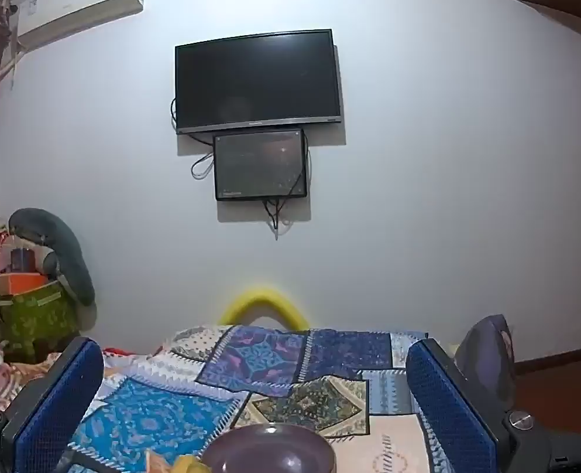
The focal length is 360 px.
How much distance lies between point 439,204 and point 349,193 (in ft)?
1.368

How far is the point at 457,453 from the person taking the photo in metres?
0.081

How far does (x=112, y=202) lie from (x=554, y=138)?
7.463ft

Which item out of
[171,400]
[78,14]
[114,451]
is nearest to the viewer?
[114,451]

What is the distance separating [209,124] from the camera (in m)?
1.482

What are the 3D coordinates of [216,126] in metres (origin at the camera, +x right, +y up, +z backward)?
(-0.309, 0.473, -1.480)

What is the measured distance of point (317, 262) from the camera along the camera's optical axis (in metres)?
1.592

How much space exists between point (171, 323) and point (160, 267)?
0.284 metres

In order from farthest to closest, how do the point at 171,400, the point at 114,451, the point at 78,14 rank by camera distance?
the point at 78,14 > the point at 171,400 > the point at 114,451

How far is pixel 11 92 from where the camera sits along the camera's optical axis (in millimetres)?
1605

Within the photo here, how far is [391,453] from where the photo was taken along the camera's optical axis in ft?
1.511

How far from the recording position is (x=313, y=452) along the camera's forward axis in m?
0.470

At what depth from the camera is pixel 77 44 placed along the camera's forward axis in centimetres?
155.6

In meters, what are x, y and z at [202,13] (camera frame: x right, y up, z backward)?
(-0.401, 1.096, -1.497)

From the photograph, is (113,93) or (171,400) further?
(113,93)

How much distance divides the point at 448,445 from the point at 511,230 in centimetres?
175.6

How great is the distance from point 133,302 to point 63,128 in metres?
1.016

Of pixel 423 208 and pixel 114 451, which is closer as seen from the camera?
pixel 114 451

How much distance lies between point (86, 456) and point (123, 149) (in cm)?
149.7

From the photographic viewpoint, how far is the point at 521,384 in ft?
4.880

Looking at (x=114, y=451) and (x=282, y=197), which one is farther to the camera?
(x=282, y=197)

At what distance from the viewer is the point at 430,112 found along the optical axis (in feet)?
4.869

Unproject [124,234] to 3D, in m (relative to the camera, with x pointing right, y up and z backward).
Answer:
(-0.802, 0.011, -1.632)
